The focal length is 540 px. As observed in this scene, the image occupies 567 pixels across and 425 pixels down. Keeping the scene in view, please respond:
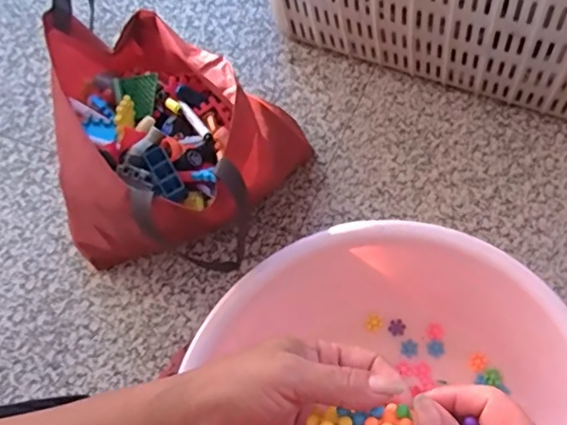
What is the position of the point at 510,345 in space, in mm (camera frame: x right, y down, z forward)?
(308, 181, 677)

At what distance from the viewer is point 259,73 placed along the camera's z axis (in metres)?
1.046

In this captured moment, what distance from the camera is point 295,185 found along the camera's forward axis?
0.918m

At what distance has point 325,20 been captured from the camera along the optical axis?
951 mm

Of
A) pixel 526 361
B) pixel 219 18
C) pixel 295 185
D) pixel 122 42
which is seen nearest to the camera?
pixel 526 361

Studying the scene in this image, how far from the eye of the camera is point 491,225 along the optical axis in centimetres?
82.6

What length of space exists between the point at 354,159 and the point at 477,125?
0.225 m

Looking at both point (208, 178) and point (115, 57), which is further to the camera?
point (115, 57)

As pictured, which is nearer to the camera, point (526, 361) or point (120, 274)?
point (526, 361)

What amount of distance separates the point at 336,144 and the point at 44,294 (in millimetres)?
527

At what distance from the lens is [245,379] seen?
0.872ft

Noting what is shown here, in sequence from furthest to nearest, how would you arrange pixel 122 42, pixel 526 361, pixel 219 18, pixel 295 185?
pixel 219 18
pixel 295 185
pixel 122 42
pixel 526 361

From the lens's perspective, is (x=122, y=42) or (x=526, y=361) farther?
(x=122, y=42)

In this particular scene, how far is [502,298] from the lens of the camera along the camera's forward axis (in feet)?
2.190

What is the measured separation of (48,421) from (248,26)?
3.094ft

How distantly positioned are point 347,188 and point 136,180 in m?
0.352

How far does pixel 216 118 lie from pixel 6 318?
18.20 inches

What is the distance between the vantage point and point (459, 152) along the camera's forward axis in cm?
89.9

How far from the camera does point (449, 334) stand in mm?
740

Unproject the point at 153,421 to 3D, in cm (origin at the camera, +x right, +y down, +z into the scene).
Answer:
(-6.4, 10.6, 27.3)

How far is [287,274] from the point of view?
67.5cm

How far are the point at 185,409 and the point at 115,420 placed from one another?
36 mm

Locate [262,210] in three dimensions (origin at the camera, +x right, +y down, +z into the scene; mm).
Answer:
(-29, 0, 902)
